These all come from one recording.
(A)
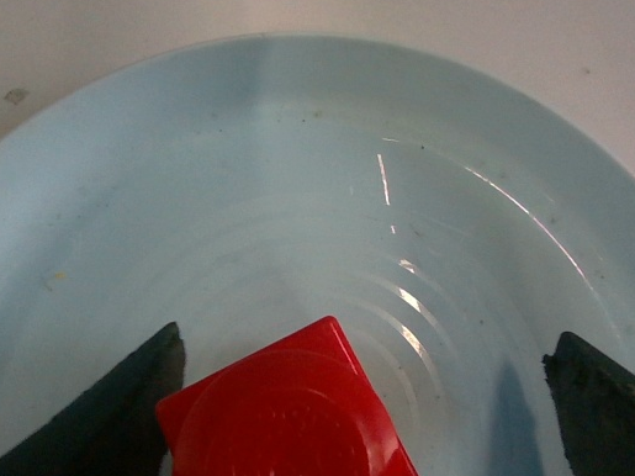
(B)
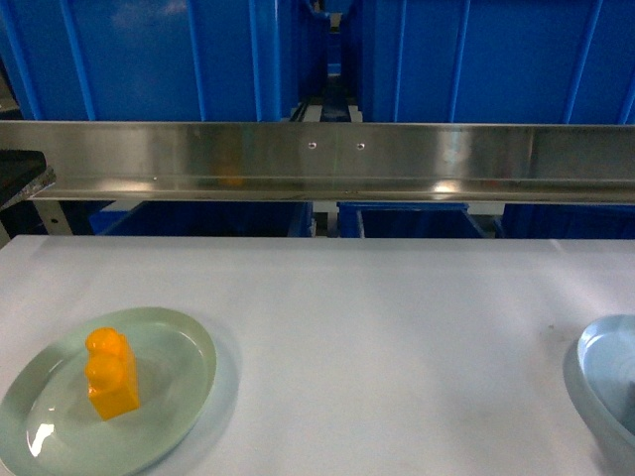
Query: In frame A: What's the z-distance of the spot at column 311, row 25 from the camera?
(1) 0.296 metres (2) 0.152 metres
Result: 2
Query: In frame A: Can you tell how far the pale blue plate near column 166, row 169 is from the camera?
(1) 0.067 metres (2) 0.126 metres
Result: 2
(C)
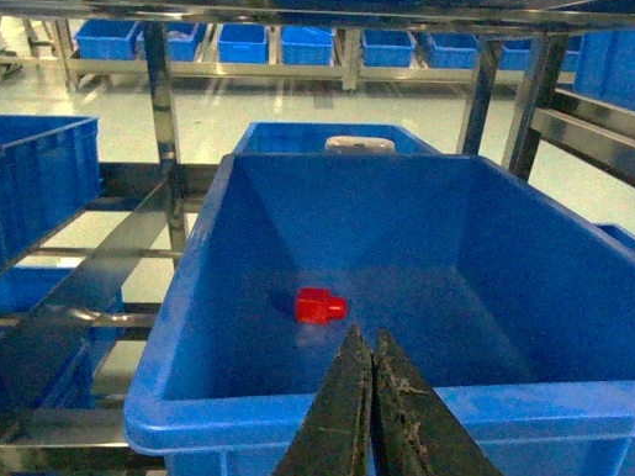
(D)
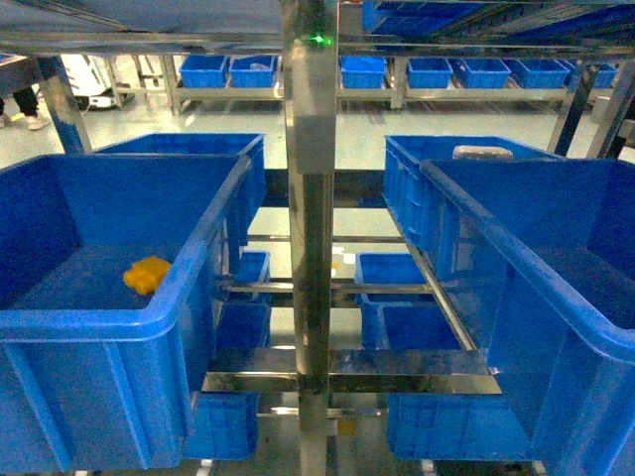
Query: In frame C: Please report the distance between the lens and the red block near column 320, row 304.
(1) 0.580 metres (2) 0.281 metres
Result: 1
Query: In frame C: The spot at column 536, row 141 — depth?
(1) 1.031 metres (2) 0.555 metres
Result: 1
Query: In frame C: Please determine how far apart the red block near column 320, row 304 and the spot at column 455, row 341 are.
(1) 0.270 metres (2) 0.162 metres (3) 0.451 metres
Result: 2
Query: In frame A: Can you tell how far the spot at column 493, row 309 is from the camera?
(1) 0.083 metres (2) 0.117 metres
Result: 2
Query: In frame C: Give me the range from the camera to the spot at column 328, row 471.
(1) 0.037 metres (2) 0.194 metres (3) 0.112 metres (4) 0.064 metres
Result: 4
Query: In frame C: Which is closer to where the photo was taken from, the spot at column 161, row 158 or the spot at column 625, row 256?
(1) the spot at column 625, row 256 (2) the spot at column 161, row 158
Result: 1
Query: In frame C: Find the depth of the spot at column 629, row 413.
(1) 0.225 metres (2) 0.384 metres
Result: 1
